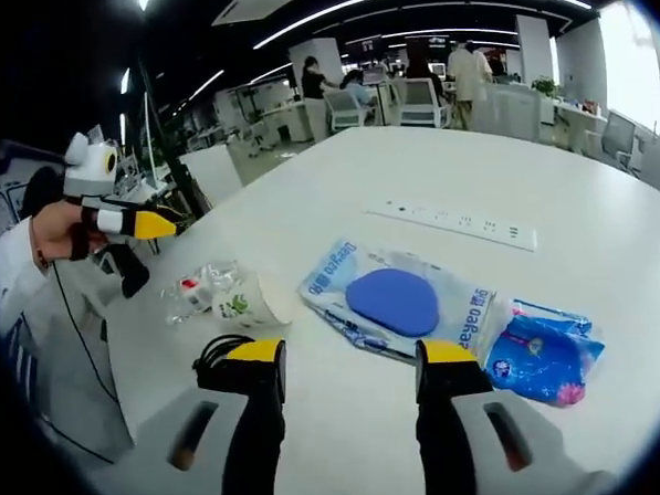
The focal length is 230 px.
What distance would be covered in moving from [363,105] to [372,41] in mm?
1168

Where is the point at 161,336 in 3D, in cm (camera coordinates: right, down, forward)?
(-28.1, 15.1, 29.2)

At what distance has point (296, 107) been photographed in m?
3.523

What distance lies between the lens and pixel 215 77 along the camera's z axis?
153.90 inches

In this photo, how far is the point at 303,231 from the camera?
0.414 meters

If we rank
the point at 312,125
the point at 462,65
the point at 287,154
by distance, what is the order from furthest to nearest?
the point at 287,154 > the point at 312,125 > the point at 462,65

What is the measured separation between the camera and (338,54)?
157.14 inches

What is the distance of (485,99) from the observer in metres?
0.926

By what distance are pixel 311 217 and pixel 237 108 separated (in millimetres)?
5583

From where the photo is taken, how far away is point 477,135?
61.9 centimetres

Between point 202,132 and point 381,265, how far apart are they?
5685 mm

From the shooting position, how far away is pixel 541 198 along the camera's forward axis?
0.308 meters

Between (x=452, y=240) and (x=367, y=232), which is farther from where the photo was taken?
(x=367, y=232)

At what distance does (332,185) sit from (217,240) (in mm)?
293

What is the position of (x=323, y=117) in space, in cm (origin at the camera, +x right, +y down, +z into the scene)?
(-12.5, -195.3, 313.0)

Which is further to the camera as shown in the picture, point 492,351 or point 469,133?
point 469,133

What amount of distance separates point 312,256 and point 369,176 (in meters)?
0.274

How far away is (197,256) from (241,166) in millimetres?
3992

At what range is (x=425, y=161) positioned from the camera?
521 millimetres

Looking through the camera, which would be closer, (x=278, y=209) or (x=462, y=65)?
(x=278, y=209)

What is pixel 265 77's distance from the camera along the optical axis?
4.372 m

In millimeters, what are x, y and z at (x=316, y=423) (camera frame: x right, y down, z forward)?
(-16, 166, 173)

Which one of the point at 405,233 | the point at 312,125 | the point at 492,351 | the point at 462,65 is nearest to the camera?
the point at 492,351
